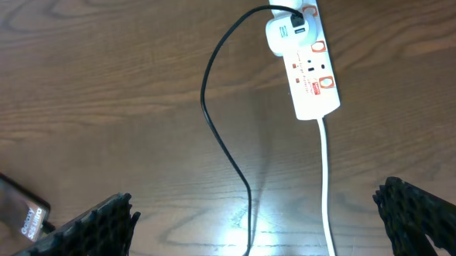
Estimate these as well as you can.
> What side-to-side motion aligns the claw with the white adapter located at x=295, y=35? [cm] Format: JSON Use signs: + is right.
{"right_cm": 6.6}
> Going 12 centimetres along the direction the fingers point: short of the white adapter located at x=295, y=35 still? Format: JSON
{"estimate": true}
